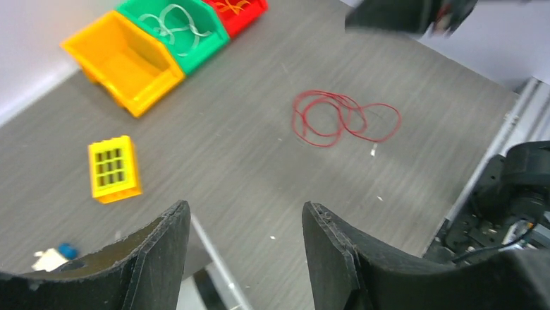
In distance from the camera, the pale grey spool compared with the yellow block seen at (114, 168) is closer.
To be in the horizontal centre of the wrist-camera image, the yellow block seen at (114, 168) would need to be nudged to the right.
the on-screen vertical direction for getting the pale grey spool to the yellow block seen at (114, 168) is up
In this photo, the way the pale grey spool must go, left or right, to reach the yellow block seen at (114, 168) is left.
